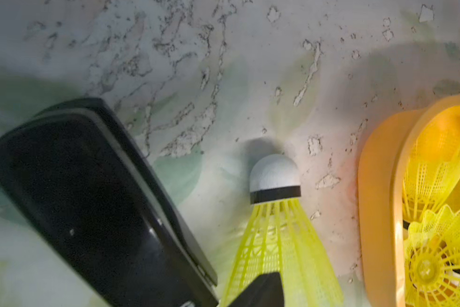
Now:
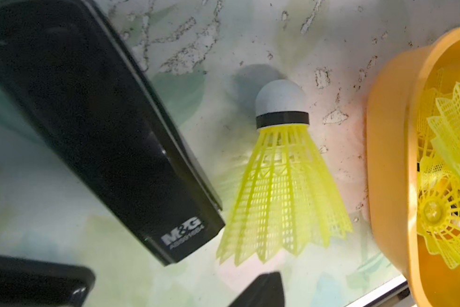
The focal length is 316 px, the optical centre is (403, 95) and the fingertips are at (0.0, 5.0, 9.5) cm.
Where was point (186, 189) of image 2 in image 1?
[180, 275]
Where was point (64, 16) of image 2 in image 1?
[72, 129]
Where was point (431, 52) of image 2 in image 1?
[415, 125]
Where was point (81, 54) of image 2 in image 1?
[86, 164]
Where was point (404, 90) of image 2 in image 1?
[390, 160]
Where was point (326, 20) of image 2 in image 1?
[318, 91]
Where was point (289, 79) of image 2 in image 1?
[282, 152]
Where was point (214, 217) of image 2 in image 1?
[207, 298]
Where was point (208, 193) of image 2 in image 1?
[203, 272]
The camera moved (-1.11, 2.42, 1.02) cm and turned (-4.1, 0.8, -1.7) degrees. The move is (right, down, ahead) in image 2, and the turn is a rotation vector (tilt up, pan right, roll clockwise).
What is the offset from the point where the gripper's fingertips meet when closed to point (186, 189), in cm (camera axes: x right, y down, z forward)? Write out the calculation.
Match in image 1: (180, 275)
Lens distortion: small, but non-square pixels can throw off triangulation
Depth ≈ 12.9 cm
Right of the camera ≈ -8.8 cm
Down from the camera ≈ 3.5 cm
From the fingertips = (right, down, depth) - fingertips = (-8.8, 3.5, 12.9) - (0.0, 5.0, 9.5) = (-8.8, -1.5, 3.4) cm
Is that point where the fingertips would close? no
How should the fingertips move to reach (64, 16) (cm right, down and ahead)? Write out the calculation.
Match in image 1: (72, 129)
Lens distortion: small, but non-square pixels can throw off triangulation
Depth ≈ 10.5 cm
Right of the camera = (x - centre x) · depth / focal length = (64 - 403) · 10.5 / 316 = -11.3 cm
Down from the camera = (y - centre y) · depth / focal length = (16 - 95) · 10.5 / 316 = -2.6 cm
From the fingertips = (right, down, depth) - fingertips = (-11.3, -2.6, 10.5) - (0.0, 5.0, 9.5) = (-11.3, -7.6, 1.0) cm
Is that point where the fingertips would close? no
